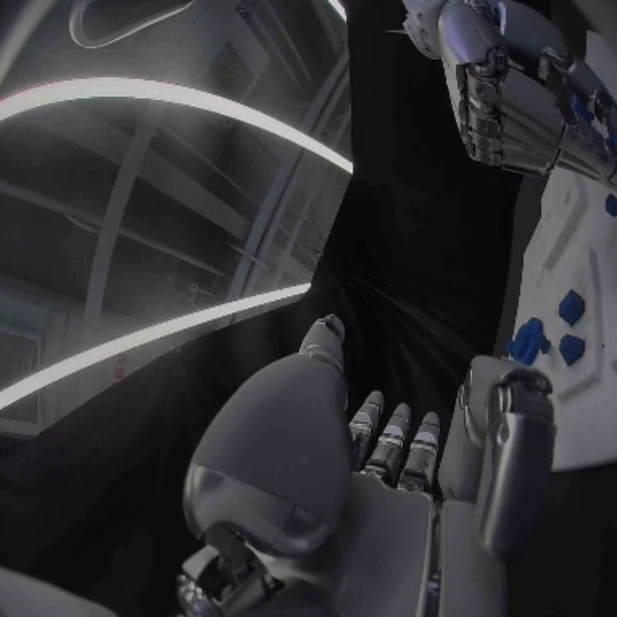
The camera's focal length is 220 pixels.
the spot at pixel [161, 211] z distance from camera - 178.6cm.
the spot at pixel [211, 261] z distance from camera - 238.6cm.
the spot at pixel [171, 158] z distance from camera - 170.9cm.
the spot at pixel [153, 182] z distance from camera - 163.0cm.
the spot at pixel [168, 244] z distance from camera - 194.9cm.
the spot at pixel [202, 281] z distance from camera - 237.7cm.
